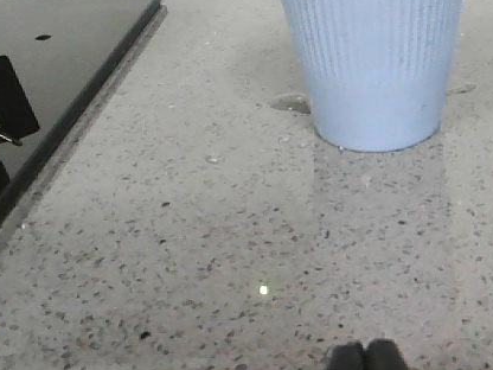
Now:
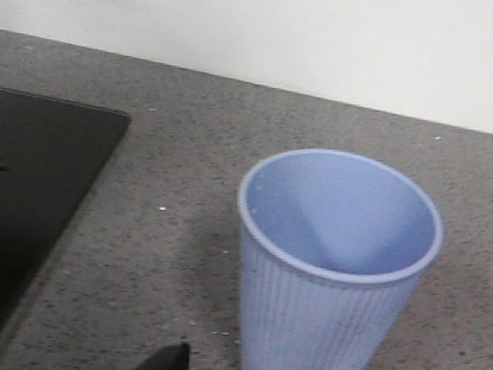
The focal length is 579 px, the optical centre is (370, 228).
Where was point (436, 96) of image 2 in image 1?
out of view
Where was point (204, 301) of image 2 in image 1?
[265, 92]
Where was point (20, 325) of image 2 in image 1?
[82, 134]
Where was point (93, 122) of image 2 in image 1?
[126, 0]
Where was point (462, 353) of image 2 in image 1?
out of view
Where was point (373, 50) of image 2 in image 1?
out of view
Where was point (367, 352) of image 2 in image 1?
[444, 17]
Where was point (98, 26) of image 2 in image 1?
out of view
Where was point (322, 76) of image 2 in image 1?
out of view
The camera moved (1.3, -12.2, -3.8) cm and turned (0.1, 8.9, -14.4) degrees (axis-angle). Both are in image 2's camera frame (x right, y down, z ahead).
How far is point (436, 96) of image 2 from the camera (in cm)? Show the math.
In image 1: out of view, so can't triangulate
Depth by eye ≈ 53.9 cm
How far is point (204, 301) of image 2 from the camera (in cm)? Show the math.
In image 1: (265, 92)
Lens distortion: small
Corrected for the turn = (265, 92) rotated by (-0.1, -8.9, 14.4) degrees = (209, 54)
Parallax in y = 54 − 301 = -247 px
Pixels from centre = 54 − 228 = -174 px
Depth = (focal length × move down − pixels from centre × move ahead) / parallax = (579 × (-12.2) − (-174) × (-3.8)) / (-247) = (-7063.8 − 661.2) / (-247) = -7725 / (-247) = 31.3 cm
